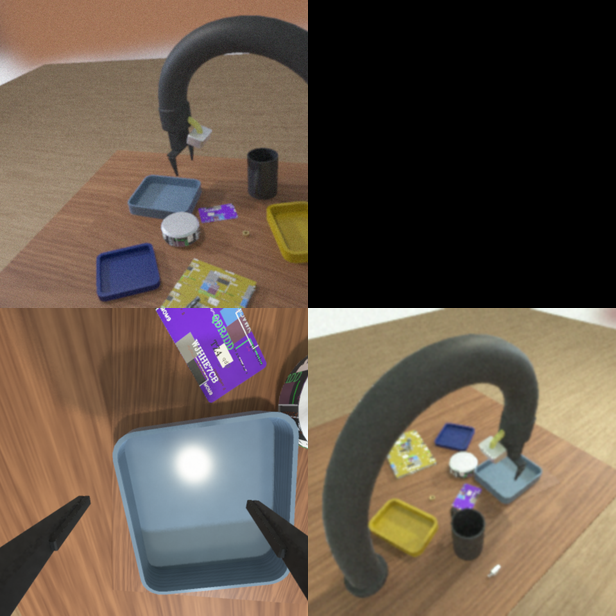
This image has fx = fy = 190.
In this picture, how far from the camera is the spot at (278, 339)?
Approximately 145 mm.
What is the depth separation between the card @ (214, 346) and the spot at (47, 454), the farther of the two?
Approximately 40 mm.
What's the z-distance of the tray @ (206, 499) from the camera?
Approximately 186 mm.
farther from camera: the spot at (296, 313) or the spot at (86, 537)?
The spot at (86, 537).
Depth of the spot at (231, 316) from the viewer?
Approximately 143 mm.
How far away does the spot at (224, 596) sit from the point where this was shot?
Approximately 224 mm.
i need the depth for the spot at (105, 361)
Approximately 161 mm.
